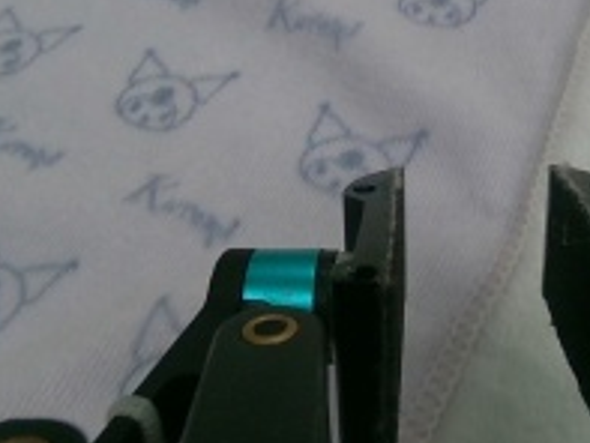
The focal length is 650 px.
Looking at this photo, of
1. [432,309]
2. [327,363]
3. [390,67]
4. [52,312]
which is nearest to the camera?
[327,363]

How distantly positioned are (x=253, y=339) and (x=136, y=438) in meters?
0.01

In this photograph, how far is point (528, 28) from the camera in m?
0.16

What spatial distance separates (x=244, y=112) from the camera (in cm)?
16.7

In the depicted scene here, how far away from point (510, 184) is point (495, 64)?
0.126ft

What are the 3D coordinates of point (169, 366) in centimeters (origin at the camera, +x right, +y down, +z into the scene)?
(-1.3, 1.6, 7.5)

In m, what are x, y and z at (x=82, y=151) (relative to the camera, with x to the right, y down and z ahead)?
(-0.052, -0.018, 0.173)

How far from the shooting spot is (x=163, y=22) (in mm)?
195

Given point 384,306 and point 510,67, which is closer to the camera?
point 384,306

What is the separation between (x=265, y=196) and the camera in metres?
0.15

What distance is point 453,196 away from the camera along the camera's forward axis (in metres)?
0.14

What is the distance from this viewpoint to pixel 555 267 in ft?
0.31

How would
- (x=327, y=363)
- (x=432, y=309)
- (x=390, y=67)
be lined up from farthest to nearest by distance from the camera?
(x=390, y=67) → (x=432, y=309) → (x=327, y=363)

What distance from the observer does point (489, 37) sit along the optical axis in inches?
6.44

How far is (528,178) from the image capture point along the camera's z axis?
0.452 feet

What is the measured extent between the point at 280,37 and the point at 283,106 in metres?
0.03

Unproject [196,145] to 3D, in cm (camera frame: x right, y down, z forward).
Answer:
(-2.3, -1.9, 16.5)

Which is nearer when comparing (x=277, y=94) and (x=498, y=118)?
(x=498, y=118)

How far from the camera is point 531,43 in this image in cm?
15.9

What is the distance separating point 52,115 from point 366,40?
0.09 m

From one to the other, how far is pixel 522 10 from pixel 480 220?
0.07m

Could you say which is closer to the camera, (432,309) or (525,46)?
(432,309)
